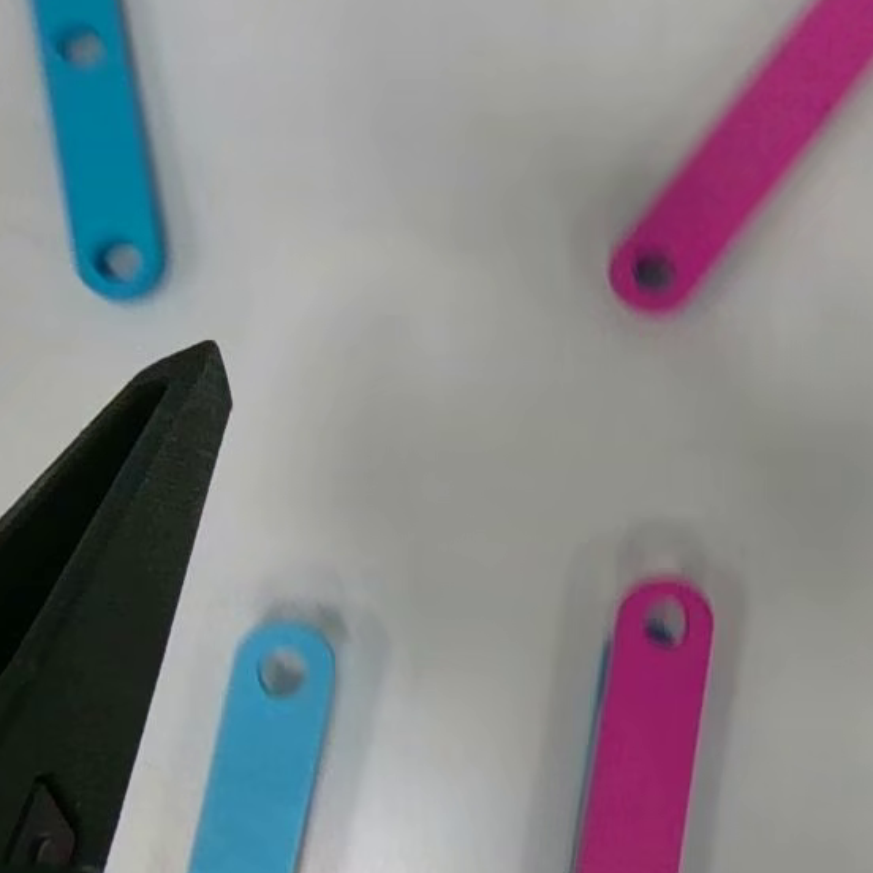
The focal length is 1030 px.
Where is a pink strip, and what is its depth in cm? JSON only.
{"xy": [642, 767], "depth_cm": 20.3}
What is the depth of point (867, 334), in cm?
23.5
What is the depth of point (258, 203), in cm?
23.1
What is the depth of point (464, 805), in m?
0.21
